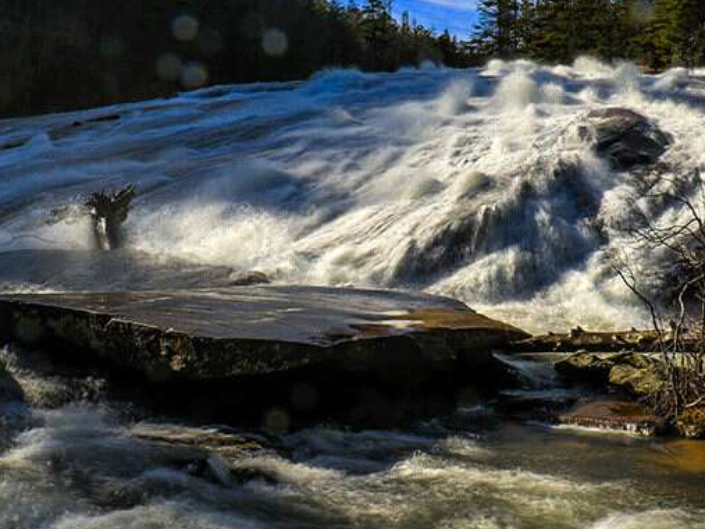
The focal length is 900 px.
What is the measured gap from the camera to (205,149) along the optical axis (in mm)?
19521

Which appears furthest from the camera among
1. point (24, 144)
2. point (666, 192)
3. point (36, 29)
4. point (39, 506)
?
point (36, 29)

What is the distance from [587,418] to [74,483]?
12.9 ft

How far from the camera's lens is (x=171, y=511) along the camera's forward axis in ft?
15.7

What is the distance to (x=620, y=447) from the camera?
6.36 m

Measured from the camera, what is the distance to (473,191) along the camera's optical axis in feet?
44.2

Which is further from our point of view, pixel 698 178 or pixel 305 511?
pixel 698 178

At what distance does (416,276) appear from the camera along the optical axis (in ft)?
39.6

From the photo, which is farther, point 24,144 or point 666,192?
point 24,144

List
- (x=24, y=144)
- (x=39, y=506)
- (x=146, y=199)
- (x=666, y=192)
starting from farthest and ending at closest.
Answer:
(x=24, y=144)
(x=146, y=199)
(x=666, y=192)
(x=39, y=506)

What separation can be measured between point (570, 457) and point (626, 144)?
373 inches

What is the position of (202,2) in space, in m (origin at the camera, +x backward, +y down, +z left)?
(-49.10, -14.41, 8.23)

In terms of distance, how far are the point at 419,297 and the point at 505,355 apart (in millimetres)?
1084

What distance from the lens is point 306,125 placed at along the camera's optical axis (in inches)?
802

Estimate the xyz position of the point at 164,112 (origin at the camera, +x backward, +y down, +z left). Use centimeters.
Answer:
(-2464, -418, 513)

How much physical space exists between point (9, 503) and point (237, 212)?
10480 millimetres

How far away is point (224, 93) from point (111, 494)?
85.3ft

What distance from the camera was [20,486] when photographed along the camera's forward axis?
4960 millimetres

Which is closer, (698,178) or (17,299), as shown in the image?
(17,299)

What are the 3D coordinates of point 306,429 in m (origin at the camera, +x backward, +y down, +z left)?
(-6.74, 1.22, 0.34)

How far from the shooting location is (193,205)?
15512 millimetres

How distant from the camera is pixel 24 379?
7.23m

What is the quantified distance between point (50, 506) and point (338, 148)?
13538 mm
